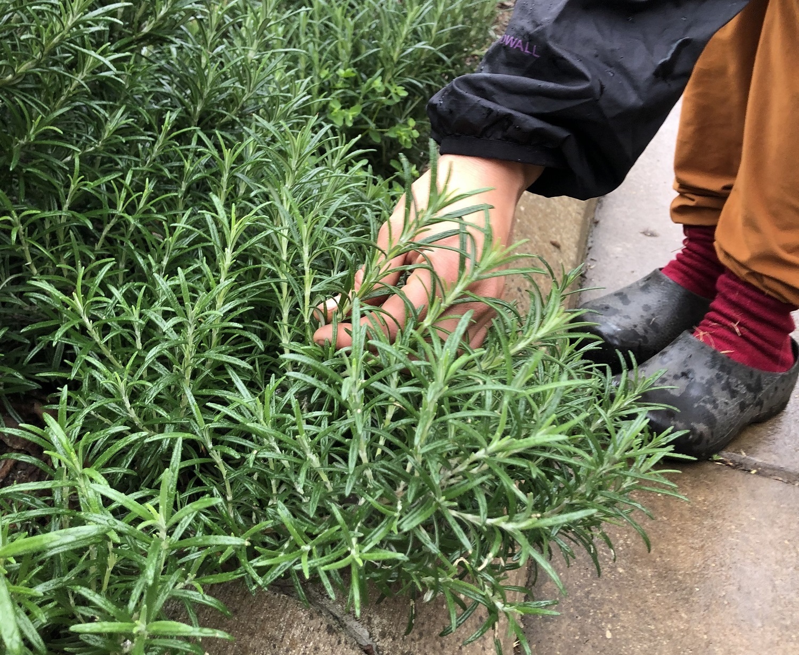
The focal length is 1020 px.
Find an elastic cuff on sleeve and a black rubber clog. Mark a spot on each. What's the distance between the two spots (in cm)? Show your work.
Elastic cuff on sleeve: at (503, 152), depth: about 83.0 cm
Black rubber clog: at (641, 319), depth: about 120.5 cm
Difference across the image: about 24.1 cm
Depth difference = 120.5 - 83.0 = 37.5 cm
Distance = sqrt(difference across the image^2 + depth difference^2) = sqrt(24.1^2 + 37.5^2) = 44.6 cm
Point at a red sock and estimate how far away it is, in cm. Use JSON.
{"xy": [696, 261], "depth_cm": 123.9}
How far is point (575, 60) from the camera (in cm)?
83.0
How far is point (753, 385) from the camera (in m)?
1.094
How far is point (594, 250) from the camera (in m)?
1.471
